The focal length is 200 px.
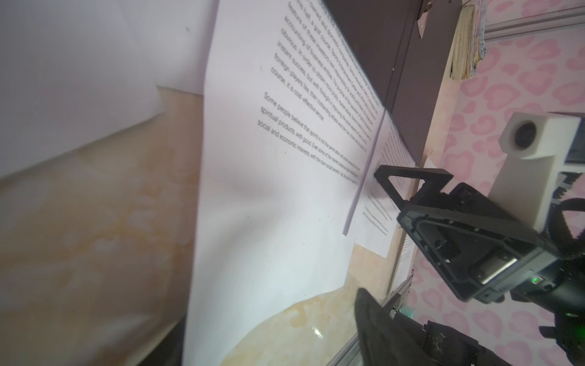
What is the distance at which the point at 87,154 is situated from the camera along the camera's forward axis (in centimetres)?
6.0

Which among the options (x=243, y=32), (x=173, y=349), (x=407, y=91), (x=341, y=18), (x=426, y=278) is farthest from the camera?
(x=426, y=278)

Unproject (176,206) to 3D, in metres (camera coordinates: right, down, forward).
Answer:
(-0.044, 0.009, 0.082)

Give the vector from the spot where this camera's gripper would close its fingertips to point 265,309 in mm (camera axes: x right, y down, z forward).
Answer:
(-12, 28, 43)

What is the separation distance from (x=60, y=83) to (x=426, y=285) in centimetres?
88.0

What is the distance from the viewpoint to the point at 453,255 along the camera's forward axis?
16.2cm

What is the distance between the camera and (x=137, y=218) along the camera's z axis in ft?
0.240

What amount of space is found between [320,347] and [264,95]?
24.2 cm

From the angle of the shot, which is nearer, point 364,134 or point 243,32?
point 243,32

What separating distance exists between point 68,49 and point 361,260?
28.6 centimetres

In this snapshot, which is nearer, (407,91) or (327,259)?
(327,259)

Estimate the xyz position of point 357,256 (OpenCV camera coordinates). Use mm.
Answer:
(86, 82, 245)

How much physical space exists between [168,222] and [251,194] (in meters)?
0.040

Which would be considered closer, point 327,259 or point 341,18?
point 341,18

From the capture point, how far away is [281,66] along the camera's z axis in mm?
104

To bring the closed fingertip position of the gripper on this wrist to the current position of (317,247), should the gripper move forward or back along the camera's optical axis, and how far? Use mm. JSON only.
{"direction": "forward", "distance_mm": 73}

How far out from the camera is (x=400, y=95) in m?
0.236

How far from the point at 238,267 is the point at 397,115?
235 millimetres

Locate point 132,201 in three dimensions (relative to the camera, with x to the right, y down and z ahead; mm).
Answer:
(-53, 6, 71)

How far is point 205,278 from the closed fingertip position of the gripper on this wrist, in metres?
0.039

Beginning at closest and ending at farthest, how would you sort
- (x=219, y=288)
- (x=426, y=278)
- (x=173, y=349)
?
(x=173, y=349)
(x=219, y=288)
(x=426, y=278)

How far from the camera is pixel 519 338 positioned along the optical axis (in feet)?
1.771

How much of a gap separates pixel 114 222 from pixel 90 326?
0.035m

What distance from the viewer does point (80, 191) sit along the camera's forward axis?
6.1 cm

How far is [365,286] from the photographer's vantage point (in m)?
0.298

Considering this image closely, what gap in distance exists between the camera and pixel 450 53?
41.9cm

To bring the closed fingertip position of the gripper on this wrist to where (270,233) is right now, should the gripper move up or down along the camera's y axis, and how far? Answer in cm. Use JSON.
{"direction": "up", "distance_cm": 2.2}
